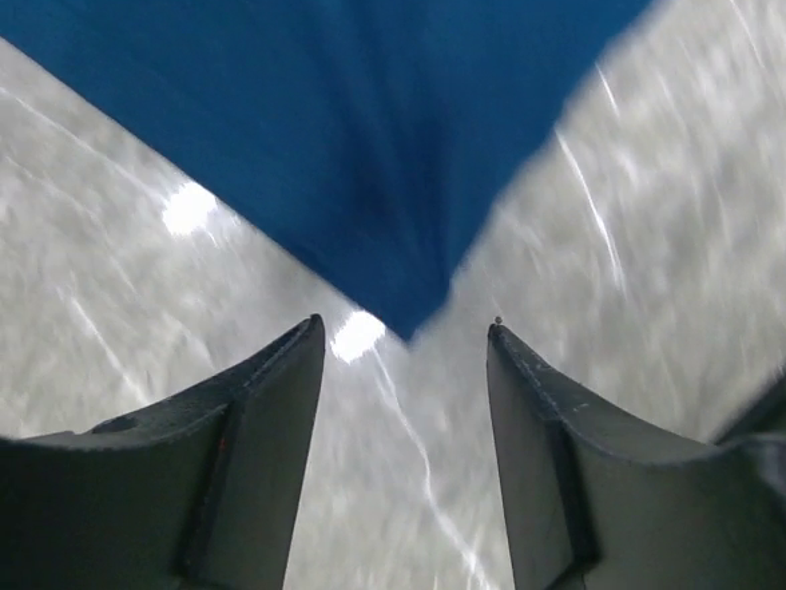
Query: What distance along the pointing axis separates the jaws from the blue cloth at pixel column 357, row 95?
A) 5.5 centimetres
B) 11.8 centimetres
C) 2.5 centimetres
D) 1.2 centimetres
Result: B) 11.8 centimetres
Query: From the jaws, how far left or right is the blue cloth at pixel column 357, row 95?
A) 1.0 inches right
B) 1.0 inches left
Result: B) 1.0 inches left
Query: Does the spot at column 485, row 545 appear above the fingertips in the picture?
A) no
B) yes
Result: A) no
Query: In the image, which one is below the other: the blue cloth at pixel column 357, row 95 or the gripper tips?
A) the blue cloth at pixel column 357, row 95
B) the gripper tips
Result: B) the gripper tips
